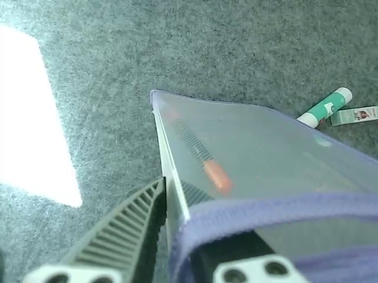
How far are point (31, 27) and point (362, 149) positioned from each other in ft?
1.294

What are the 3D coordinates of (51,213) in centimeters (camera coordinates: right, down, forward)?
(-12.7, 6.6, 24.7)

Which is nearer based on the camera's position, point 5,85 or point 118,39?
point 5,85

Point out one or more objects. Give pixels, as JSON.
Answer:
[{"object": "translucent pouch", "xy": [259, 153]}]

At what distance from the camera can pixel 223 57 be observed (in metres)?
0.308

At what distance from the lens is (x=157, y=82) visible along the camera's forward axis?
0.287 m

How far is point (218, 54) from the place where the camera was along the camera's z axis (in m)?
0.307

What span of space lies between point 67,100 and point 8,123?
2.22 inches

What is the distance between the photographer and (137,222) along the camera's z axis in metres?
0.099

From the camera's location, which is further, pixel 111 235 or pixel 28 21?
pixel 28 21

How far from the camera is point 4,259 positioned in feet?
0.767

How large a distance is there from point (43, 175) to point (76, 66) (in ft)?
0.366

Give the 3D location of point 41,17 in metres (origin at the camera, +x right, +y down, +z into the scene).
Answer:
(-0.150, -0.127, 0.272)

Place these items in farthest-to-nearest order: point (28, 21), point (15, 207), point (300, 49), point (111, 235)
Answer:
point (300, 49) → point (28, 21) → point (15, 207) → point (111, 235)

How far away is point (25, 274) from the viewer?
0.772 ft

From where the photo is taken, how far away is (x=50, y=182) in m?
0.251

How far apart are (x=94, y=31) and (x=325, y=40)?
28.0 cm

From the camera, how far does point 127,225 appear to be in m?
0.097
